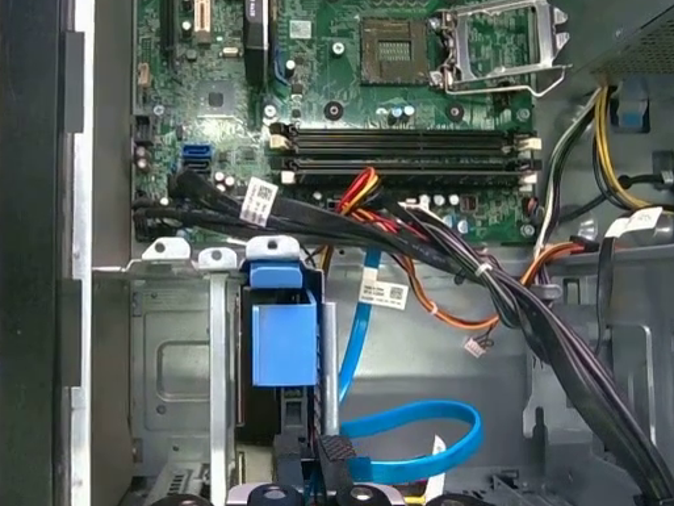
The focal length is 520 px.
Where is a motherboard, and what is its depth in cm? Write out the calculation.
Position in the image: (292, 55)
Opposite edges: (134, 91), (528, 91)
Span in pixels = 528 - 134 = 394 px
Real span ≈ 24.0 cm
Depth = focal length · real span / span in pixels = 520 · 24.0 / 394 = 31.7 cm
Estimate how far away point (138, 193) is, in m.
0.301
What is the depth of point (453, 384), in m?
0.327
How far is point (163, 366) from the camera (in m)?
0.316
